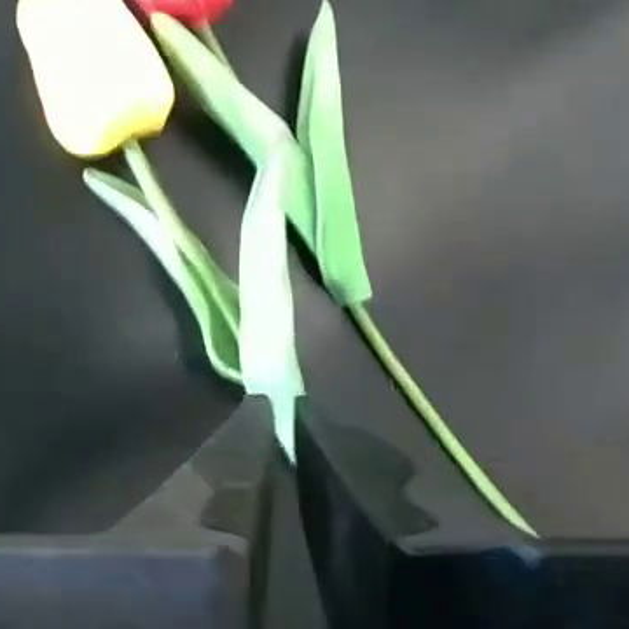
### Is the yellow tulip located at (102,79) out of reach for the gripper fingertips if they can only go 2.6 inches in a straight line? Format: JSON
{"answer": true}

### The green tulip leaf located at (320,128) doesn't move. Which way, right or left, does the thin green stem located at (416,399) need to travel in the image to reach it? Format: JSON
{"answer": "left"}

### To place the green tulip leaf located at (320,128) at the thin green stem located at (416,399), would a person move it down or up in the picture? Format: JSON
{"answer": "down"}

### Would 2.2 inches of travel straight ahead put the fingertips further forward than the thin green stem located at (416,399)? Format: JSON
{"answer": false}

